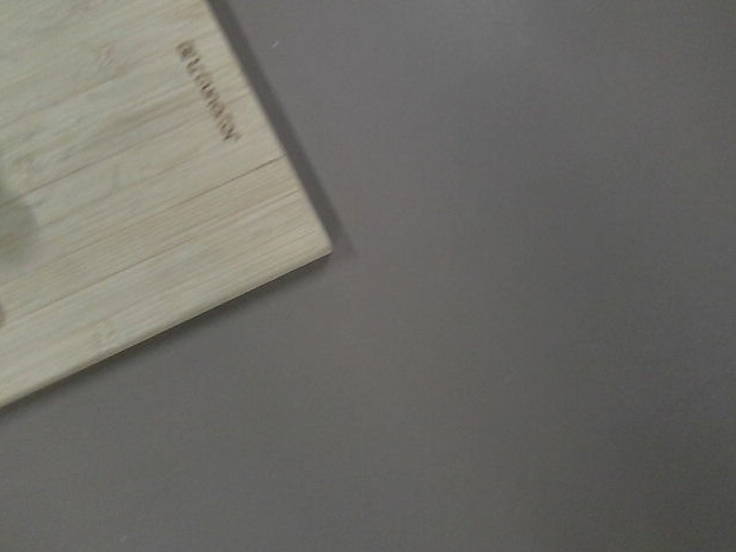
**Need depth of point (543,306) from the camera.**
0.345 meters.

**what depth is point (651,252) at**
0.349 meters.

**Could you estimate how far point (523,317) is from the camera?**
0.345 meters.

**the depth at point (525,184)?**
0.350 meters.

